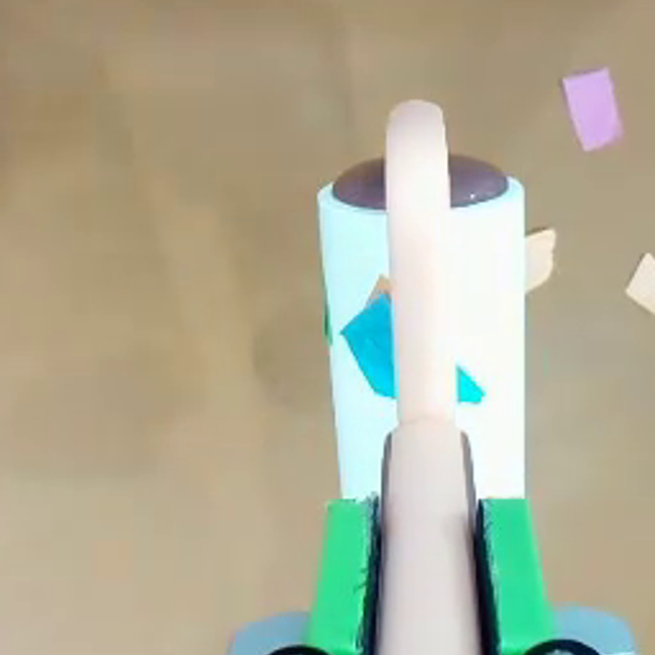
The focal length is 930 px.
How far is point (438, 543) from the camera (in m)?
0.127
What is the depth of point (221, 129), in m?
0.277
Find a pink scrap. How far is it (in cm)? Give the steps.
Pixel: (592, 106)
Edges: (585, 72), (600, 150)
Size in pixels = sqrt((600 - 585)^2 + (150 - 72)^2) = 79 px
Real size ≈ 3.1 cm
Distance = focal length * real size / size in pixels = 930 * 3.1 / 79 = 36.5 cm
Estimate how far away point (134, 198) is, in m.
0.265
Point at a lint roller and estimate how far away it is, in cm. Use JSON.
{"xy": [484, 295], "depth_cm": 18.6}
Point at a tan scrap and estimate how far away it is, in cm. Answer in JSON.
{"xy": [651, 287], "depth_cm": 38.6}
